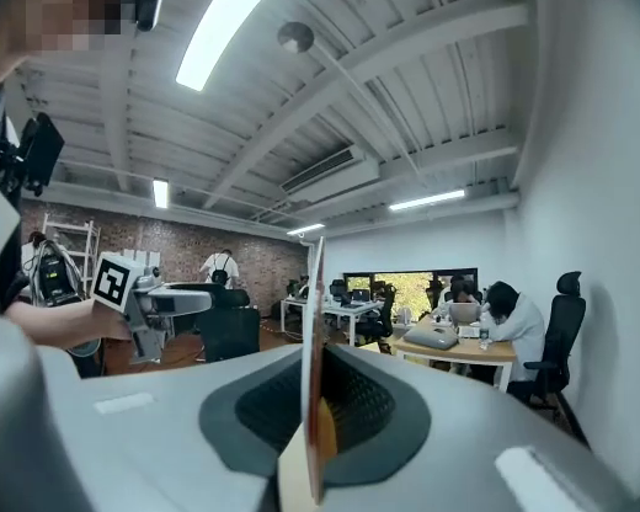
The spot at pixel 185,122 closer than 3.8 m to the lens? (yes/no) yes
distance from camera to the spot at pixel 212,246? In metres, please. approximately 4.064 m
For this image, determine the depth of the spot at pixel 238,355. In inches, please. approximately 48.6 in
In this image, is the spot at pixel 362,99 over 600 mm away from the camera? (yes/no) yes
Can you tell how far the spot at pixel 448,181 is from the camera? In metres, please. approximately 2.833 m
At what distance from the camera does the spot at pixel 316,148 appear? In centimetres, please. approximately 228.6 cm
